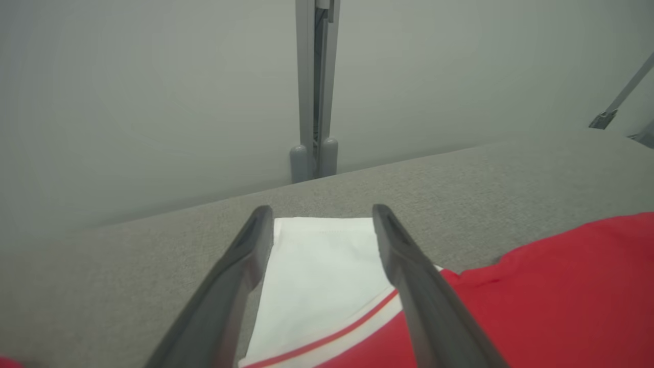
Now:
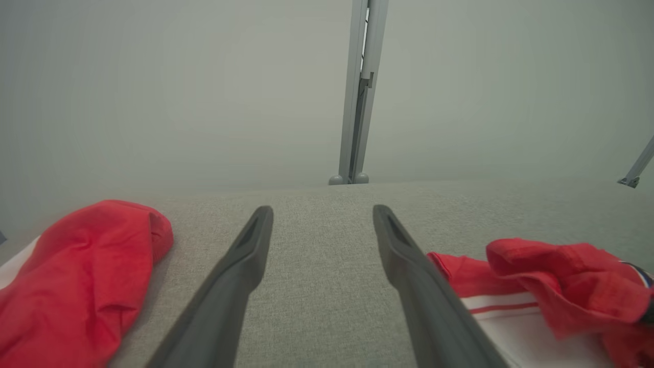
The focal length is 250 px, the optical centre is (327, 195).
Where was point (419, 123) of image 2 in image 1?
[397, 67]
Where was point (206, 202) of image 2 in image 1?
[96, 267]
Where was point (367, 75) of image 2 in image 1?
[325, 4]
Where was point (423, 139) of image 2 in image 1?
[402, 87]
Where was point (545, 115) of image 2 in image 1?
[542, 46]
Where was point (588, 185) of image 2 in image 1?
[599, 145]
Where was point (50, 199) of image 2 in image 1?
out of view
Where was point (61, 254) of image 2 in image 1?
out of view
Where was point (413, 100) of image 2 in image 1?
[389, 36]
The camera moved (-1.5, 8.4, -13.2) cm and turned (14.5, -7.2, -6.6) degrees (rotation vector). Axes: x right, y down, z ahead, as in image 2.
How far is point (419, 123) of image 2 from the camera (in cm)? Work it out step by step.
Same point in image 1: (397, 67)
Lens distortion: small
Corrected for the turn = (397, 67) rotated by (-14.5, 7.2, 6.6) degrees = (435, 145)
Shift in y = 145 − 123 = 22 px
Pixels from centre = 145 − 195 = -50 px
Depth = (focal length × move down − pixels from centre × move ahead) / shift = (250 × 8.4 − (-50) × (-13.2)) / 22 = (2100 − 660) / 22 = 1440 / 22 = 65.5 cm
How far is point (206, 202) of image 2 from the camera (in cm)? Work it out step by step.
Same point in image 1: (96, 267)
Lens distortion: too large to triangulate
Estimated depth ≈ 34.4 cm
